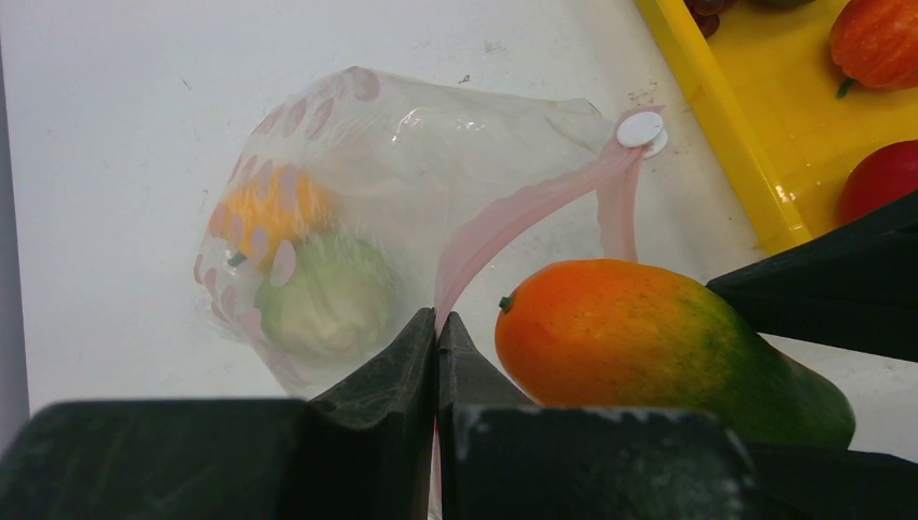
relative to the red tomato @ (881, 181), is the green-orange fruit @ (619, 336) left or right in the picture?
Left
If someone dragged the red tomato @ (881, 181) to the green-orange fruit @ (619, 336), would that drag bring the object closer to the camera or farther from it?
Closer
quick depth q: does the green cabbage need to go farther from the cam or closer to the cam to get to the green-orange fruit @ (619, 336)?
Closer
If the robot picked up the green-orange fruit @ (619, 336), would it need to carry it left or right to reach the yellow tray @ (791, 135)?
Right
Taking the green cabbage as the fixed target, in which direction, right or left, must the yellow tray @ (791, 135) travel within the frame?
Left
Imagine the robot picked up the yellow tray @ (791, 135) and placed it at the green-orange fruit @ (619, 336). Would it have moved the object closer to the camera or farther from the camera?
Closer
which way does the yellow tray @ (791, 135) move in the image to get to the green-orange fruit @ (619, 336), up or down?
Down
